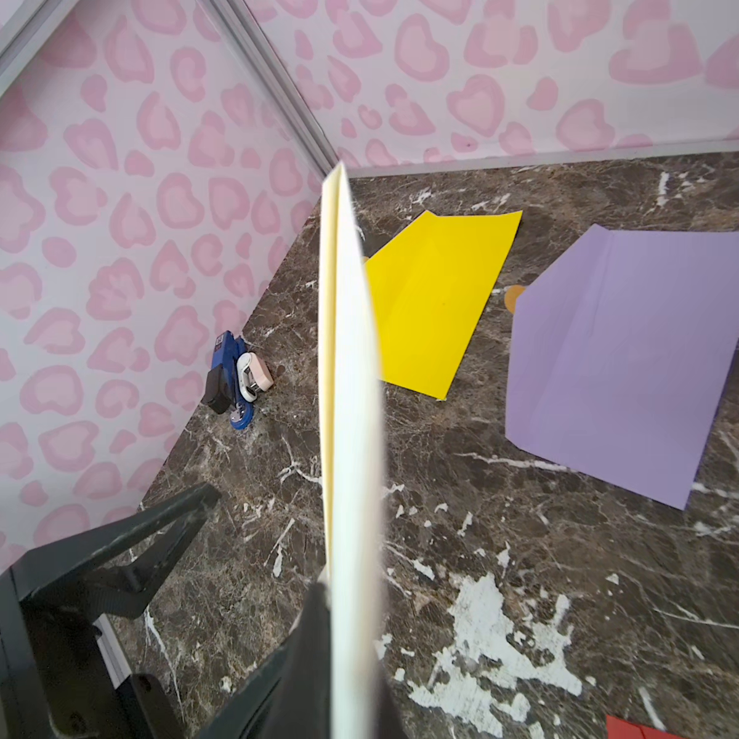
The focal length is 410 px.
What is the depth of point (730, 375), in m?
0.30
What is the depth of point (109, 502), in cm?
64.2
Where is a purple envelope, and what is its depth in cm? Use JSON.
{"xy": [630, 316], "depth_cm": 35.4}
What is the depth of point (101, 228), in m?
0.54
